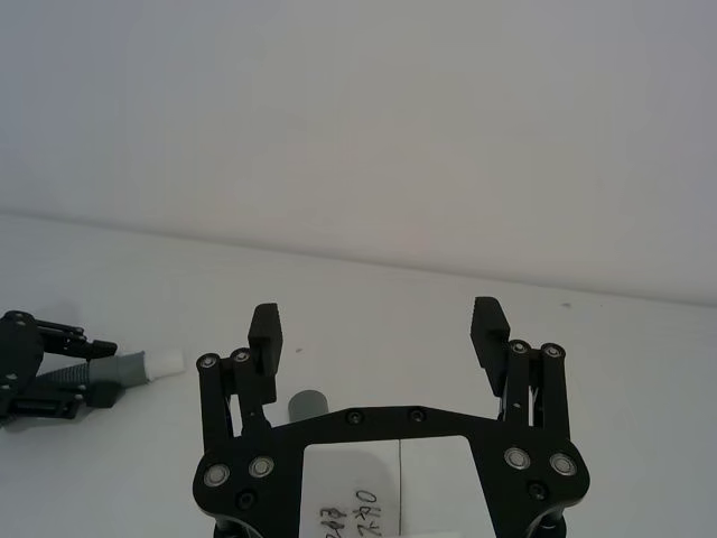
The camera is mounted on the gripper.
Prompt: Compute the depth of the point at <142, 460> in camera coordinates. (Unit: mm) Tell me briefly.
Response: 282 millimetres from the camera.

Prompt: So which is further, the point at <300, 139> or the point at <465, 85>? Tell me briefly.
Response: The point at <300, 139> is the more distant one.

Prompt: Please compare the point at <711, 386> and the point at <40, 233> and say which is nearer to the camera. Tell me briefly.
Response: The point at <711, 386> is closest.

